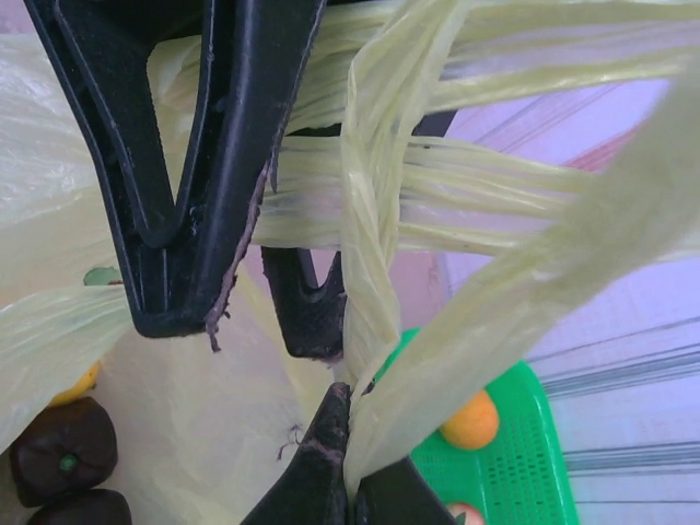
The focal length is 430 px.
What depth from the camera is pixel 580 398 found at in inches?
19.81

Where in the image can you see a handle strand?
[370,273]

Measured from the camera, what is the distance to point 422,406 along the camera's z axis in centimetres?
7.6

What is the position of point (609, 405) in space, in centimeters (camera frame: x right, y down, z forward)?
(29.4, 16.3, 47.8)

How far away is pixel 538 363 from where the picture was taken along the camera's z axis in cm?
55.1

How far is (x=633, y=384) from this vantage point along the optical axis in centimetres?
46.6

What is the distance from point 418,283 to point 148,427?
1.301ft

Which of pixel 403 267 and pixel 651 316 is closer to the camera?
pixel 651 316

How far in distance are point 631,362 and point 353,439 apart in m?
0.52

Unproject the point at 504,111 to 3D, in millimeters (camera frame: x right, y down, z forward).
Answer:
(255, -241, 694)

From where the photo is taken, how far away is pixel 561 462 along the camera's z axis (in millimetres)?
482

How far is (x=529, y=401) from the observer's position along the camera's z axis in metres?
0.51

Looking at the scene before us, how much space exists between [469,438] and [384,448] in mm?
450

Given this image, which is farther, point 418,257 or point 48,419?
point 418,257

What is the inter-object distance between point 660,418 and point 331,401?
1.655 ft

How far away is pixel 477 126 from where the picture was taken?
0.73 metres

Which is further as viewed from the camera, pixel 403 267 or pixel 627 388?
pixel 403 267

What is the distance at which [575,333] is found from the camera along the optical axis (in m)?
0.53
